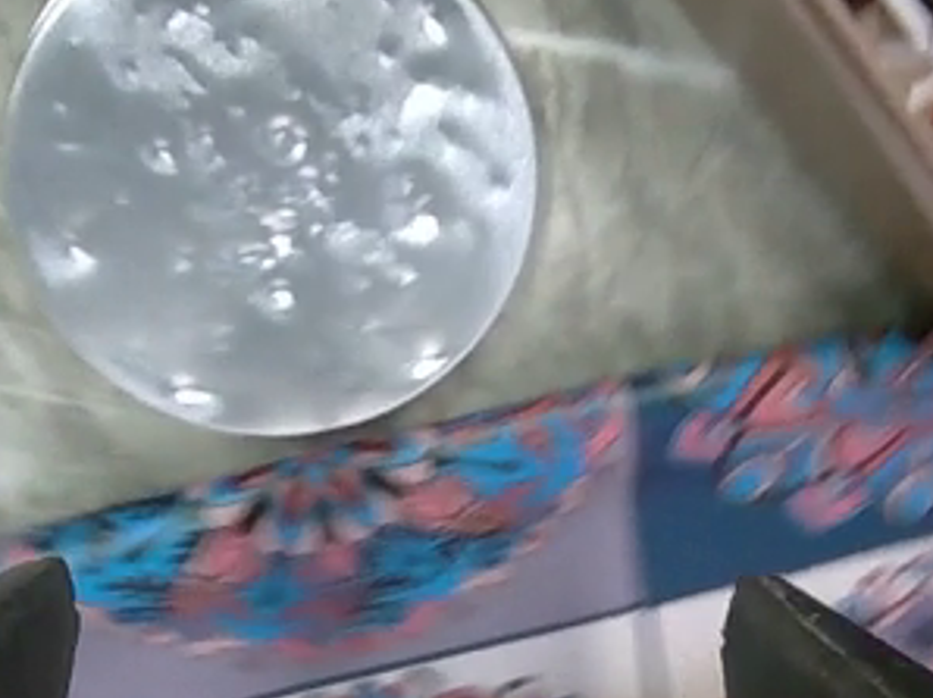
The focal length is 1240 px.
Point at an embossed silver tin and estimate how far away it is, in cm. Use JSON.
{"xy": [273, 129], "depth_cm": 19.1}
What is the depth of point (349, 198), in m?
0.197
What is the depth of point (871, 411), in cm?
23.6
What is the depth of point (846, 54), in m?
0.154
